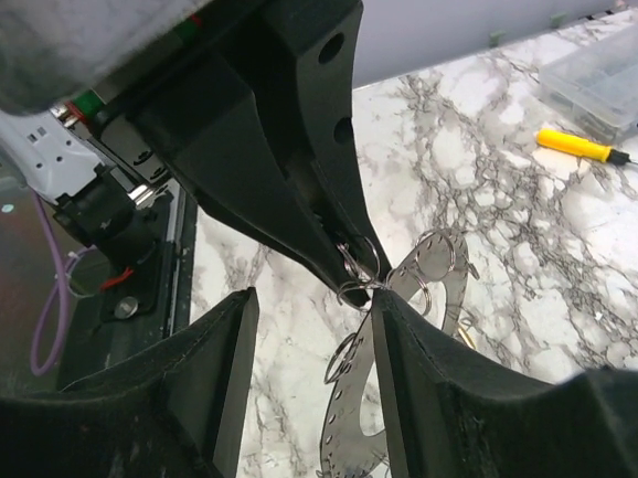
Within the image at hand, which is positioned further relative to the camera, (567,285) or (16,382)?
(16,382)

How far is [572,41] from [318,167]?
27.03 inches

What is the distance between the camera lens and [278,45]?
90mm

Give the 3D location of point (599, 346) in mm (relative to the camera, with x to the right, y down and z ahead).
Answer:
(240, 92, 359)

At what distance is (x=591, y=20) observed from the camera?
2.162 feet

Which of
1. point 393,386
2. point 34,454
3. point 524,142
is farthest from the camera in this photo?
point 524,142

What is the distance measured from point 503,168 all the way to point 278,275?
29.6cm

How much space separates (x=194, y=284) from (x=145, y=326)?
73 millimetres

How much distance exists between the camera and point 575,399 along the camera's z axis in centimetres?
3.1

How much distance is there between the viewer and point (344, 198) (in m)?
0.14

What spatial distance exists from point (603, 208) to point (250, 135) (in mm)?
466

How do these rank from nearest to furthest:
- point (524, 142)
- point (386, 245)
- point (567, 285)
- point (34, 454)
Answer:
1. point (34, 454)
2. point (567, 285)
3. point (386, 245)
4. point (524, 142)

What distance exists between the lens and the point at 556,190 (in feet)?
1.54

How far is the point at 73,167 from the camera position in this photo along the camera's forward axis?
1.445 ft

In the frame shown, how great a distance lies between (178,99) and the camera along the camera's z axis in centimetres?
8.2

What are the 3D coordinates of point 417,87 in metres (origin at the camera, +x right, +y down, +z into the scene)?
(0.151, -0.230, 0.656)

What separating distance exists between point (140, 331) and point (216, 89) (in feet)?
1.56

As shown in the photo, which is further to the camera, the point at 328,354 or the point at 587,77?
the point at 587,77

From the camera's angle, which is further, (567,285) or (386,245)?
(386,245)

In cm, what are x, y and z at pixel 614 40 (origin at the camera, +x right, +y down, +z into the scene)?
(37.9, -25.5, 54.1)

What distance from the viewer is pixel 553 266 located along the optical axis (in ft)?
1.36

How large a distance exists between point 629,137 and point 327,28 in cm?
54.0

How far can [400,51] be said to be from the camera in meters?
0.72
